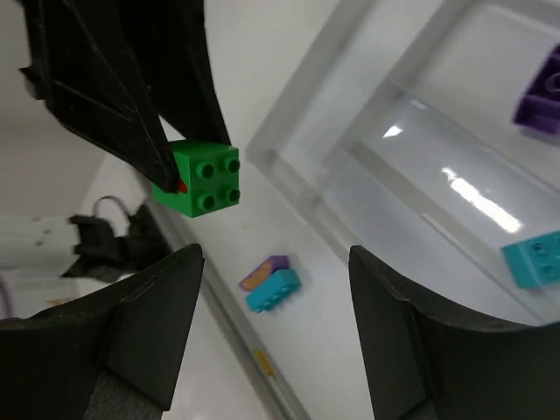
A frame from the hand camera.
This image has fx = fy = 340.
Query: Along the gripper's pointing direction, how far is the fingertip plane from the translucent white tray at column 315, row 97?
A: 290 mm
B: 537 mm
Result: A
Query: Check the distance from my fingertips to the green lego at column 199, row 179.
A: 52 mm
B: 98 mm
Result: A
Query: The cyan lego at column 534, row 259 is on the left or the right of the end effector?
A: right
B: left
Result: A
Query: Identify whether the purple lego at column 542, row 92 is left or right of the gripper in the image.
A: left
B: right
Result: B
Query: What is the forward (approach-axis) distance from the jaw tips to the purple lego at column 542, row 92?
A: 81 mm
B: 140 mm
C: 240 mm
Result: B
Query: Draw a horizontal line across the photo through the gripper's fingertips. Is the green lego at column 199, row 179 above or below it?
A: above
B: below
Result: A
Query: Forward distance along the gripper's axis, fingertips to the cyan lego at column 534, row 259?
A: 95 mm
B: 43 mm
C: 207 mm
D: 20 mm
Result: B
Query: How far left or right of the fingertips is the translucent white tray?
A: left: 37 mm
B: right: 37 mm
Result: B
